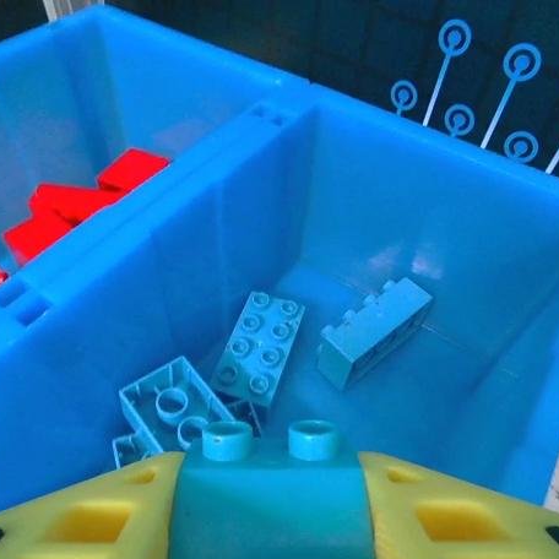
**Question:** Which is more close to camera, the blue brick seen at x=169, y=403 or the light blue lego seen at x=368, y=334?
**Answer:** The blue brick.

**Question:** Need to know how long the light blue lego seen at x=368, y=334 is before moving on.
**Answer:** 7.0 centimetres.

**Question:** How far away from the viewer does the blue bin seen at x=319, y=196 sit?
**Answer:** 26.4 centimetres.

